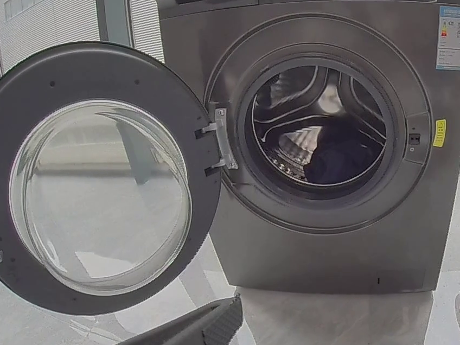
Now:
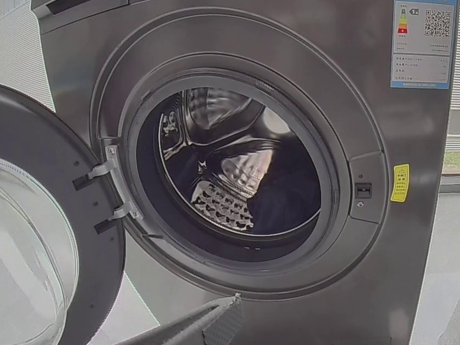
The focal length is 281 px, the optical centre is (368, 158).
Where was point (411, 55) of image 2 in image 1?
[448, 49]
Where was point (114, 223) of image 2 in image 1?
[217, 169]
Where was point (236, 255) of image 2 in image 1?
[305, 200]
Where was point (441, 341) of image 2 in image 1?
out of view
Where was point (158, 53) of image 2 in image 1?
[276, 41]
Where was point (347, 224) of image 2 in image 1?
[401, 165]
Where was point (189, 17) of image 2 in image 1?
[305, 18]
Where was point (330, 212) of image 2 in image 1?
[390, 156]
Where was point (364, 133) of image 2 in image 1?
[417, 98]
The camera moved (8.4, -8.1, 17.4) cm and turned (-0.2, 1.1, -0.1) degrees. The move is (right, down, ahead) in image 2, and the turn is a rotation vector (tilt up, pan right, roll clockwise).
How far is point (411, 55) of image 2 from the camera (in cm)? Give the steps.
Same point in image 1: (448, 49)
Lens distortion: too large to triangulate
Estimated depth ≈ 28.5 cm
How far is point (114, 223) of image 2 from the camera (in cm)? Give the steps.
Same point in image 1: (217, 169)
Lens distortion: too large to triangulate
Estimated depth ≈ 33.4 cm
